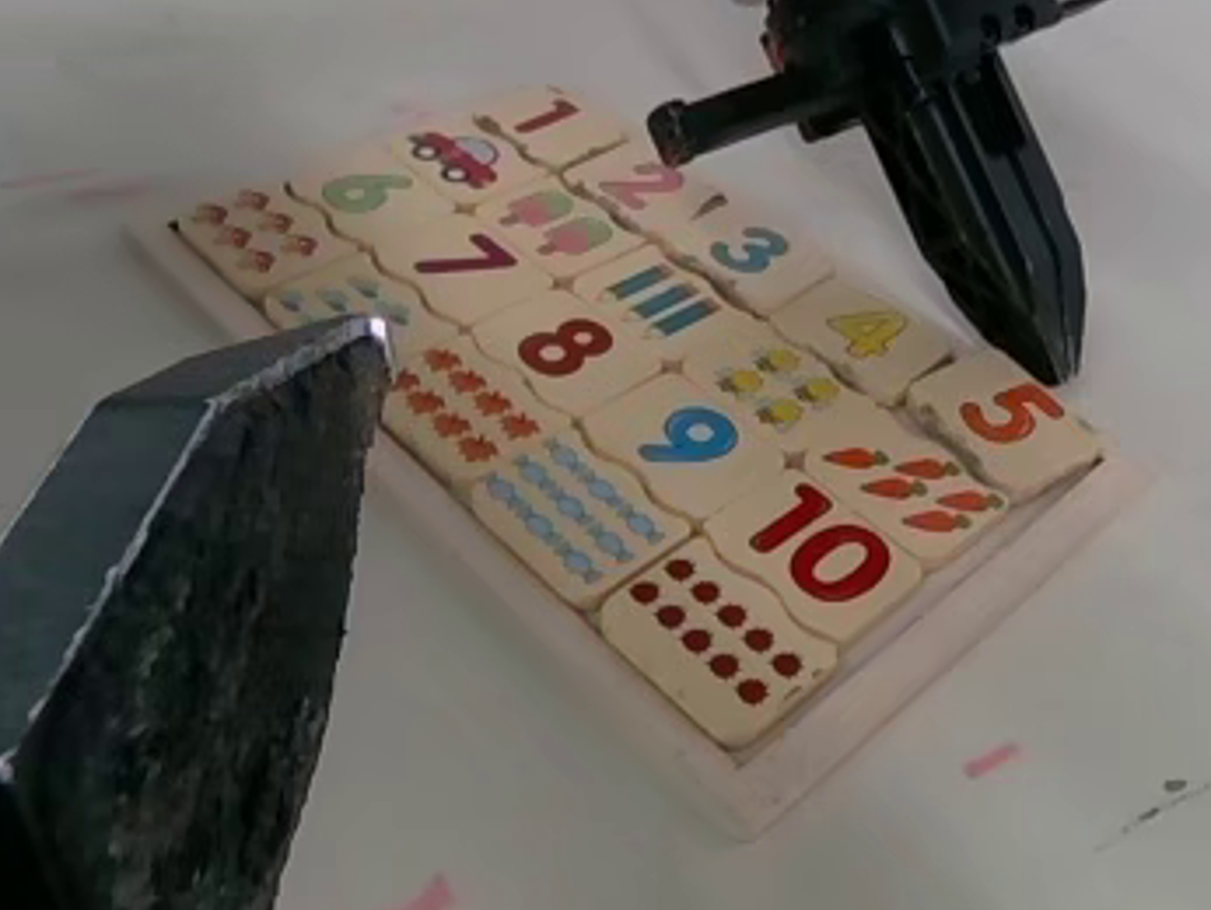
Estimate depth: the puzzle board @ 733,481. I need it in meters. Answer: 0.269 m
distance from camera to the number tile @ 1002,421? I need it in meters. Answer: 0.291 m
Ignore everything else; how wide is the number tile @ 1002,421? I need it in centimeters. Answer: 3.6 cm
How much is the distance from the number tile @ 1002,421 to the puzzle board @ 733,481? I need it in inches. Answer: 2.5 in
